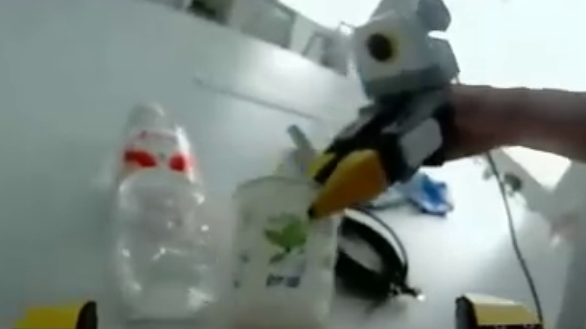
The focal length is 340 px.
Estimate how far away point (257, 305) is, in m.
0.172
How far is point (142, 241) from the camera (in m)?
0.160
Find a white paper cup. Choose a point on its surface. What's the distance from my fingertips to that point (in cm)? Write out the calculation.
Where the fingertips would meet: at (260, 291), depth ≈ 12.4 cm
White paper cup: at (283, 257), depth ≈ 17.7 cm
Forward = object depth − fingertip depth = 17.7 − 12.4 = 5.3 cm
Right of the fingertips ≈ 1.1 cm
Down from the fingertips ≈ 0.1 cm
Total distance = √(forward² + right² + down²) = √(5.3² + 1.1² + 0.1²) = 5.4 cm
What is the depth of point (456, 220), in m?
0.560
